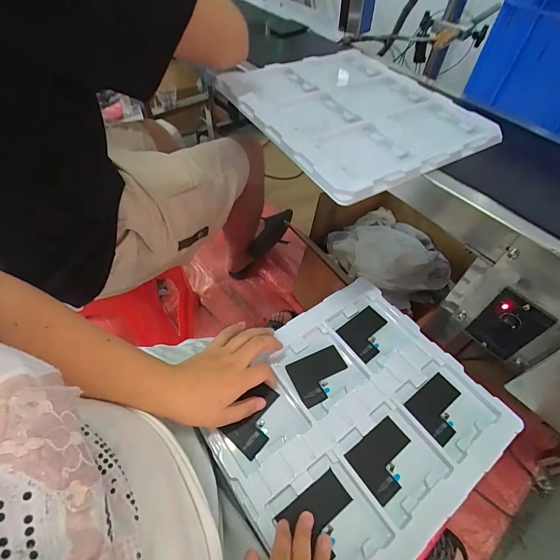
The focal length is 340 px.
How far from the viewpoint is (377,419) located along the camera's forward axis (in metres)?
0.410

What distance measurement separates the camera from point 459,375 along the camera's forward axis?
44.6 cm

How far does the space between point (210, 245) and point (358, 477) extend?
41.08 inches

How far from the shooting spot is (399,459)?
0.386 meters

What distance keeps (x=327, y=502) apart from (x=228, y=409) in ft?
0.469

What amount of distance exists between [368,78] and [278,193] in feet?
3.600

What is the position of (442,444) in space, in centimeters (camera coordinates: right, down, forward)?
(19.1, 19.3, 39.5)

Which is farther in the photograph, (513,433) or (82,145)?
(82,145)

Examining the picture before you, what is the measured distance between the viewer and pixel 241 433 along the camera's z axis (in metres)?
0.391

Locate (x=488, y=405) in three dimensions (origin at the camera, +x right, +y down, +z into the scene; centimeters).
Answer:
(26.2, 15.7, 42.3)

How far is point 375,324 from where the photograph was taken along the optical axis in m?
0.492

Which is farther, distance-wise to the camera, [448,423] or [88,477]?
[448,423]

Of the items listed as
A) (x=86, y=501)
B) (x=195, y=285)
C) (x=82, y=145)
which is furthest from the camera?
(x=195, y=285)

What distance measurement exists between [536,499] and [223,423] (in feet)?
3.122

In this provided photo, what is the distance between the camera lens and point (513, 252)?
359 mm

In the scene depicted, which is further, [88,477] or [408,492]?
[408,492]

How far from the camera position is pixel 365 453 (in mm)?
387

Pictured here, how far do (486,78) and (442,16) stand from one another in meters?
0.223

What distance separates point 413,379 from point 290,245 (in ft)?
3.185

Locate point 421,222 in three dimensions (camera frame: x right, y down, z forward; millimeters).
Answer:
(378, -154, 897)

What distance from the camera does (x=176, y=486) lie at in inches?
11.47

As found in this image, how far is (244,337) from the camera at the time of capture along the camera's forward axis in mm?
405

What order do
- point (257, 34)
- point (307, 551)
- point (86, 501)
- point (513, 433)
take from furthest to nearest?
point (257, 34) → point (513, 433) → point (307, 551) → point (86, 501)
